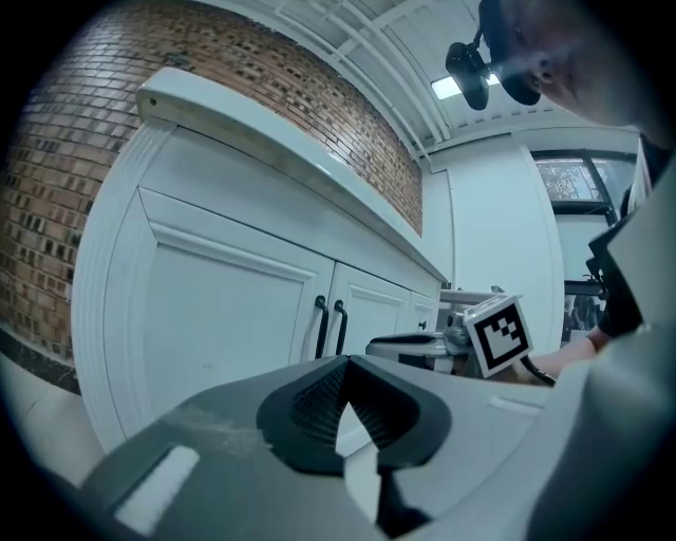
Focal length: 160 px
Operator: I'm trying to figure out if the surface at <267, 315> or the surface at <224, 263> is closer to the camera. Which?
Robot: surface at <224, 263>
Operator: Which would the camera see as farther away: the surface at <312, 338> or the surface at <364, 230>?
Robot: surface at <364, 230>
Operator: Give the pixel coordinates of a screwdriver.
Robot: No screwdriver in this image.
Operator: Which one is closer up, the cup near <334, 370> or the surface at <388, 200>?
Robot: Cup not found.
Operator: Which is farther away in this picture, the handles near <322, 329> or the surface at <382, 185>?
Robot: surface at <382, 185>
